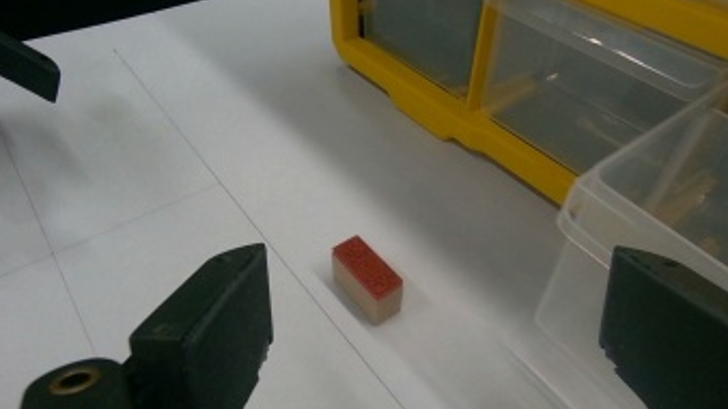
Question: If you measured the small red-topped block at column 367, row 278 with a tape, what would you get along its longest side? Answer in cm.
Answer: Around 4.0cm long.

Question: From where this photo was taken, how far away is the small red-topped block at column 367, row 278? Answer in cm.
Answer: About 20.5cm.

